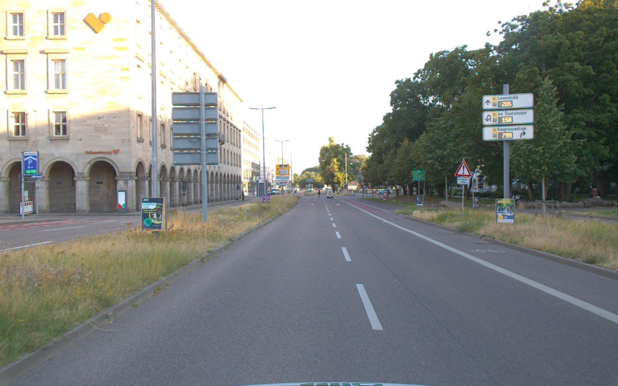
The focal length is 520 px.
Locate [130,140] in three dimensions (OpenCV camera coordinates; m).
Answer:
(-16.04, -4.10, 45.39)

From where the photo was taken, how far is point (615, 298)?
313 inches

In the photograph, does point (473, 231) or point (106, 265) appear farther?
point (473, 231)

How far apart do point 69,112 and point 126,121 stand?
504cm

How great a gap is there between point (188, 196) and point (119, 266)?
200 feet

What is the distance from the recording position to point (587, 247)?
11976mm

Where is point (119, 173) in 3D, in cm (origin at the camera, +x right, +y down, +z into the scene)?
(-1699, -136, 4534)

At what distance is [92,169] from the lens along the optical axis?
4602 centimetres

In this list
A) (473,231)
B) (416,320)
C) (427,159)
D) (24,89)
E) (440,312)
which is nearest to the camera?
(416,320)

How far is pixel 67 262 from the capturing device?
28.6 feet

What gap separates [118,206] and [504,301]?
42.6 meters

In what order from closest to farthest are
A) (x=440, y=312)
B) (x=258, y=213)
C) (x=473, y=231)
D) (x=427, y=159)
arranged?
(x=440, y=312) → (x=473, y=231) → (x=258, y=213) → (x=427, y=159)

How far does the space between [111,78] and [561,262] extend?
42079 millimetres

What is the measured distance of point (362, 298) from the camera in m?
7.67

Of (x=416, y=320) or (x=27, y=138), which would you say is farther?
(x=27, y=138)

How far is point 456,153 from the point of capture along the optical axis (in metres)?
42.5

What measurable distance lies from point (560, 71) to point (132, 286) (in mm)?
38600

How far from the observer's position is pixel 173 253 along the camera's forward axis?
9.62 metres

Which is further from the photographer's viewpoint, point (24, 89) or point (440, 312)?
point (24, 89)

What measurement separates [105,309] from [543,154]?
72.5 ft

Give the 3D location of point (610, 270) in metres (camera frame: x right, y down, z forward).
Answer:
(5.74, 1.49, 10.06)

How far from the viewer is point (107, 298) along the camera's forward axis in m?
6.35

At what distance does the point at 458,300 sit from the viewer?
25.4 ft
